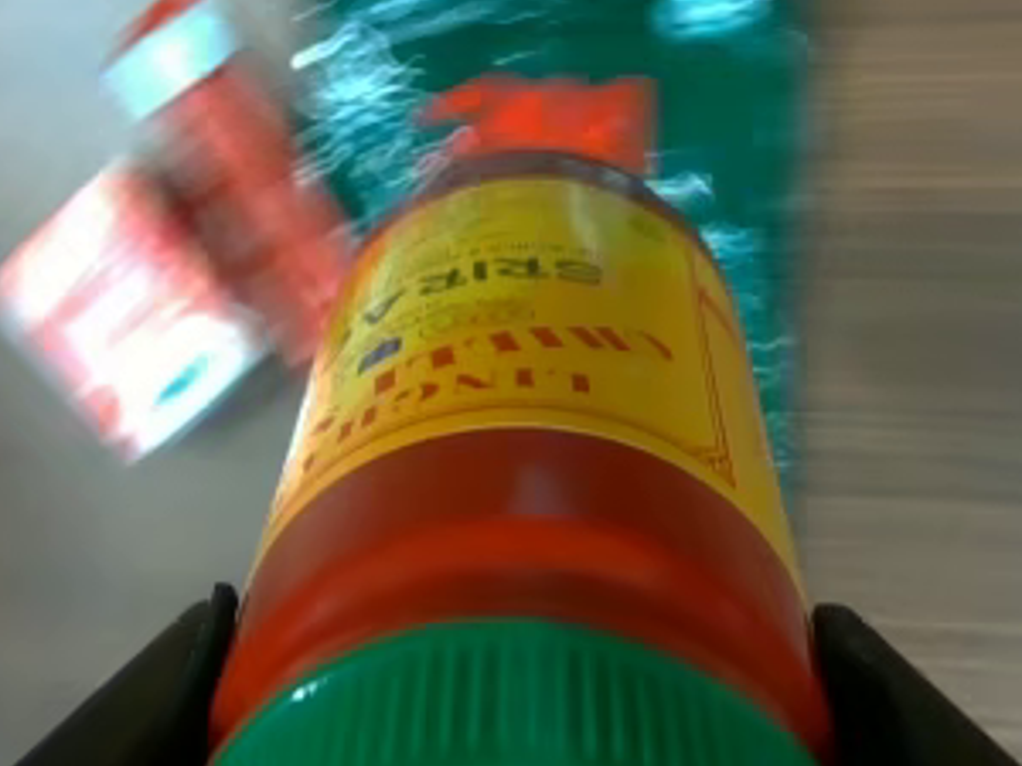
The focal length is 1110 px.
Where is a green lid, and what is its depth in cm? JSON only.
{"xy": [492, 743], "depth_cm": 6.5}
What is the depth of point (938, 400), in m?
0.313
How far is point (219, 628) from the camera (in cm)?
8.4
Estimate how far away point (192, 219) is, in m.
0.332
